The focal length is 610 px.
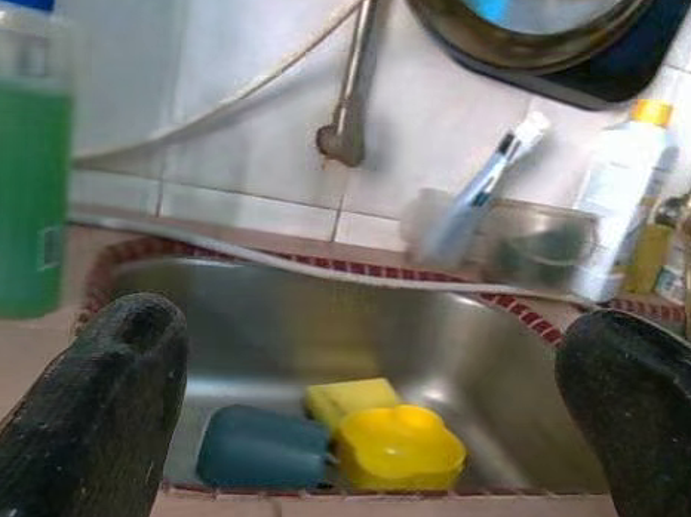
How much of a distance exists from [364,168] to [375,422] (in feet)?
0.920

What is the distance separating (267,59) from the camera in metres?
0.590

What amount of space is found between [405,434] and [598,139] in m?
0.408

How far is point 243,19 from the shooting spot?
1.874 feet

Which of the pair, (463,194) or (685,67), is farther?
(685,67)

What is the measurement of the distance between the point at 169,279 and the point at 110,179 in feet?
0.425

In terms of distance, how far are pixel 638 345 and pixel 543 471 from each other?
507 millimetres

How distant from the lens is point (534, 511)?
295 millimetres

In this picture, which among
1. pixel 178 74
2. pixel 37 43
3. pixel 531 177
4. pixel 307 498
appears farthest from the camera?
pixel 531 177

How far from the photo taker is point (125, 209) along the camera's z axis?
1.955ft

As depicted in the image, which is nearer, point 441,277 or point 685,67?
point 441,277

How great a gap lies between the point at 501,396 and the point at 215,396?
28.7 cm

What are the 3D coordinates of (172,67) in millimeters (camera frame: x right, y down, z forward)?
(-163, -180, 567)

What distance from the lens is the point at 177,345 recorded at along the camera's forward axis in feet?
0.314

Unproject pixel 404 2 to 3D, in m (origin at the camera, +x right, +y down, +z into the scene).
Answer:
(0.058, -0.255, 0.607)

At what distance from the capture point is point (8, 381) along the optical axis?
29.5 centimetres

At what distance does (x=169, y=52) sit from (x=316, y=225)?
23.0cm

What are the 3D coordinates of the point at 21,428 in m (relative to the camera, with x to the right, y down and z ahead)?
(-0.034, 0.018, 0.062)

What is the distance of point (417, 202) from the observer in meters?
0.661

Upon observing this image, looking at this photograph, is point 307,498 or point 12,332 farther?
point 12,332

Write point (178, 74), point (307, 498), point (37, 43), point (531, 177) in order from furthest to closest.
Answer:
point (531, 177), point (178, 74), point (37, 43), point (307, 498)

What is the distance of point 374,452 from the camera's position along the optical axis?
18.73 inches

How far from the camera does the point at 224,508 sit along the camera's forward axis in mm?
247
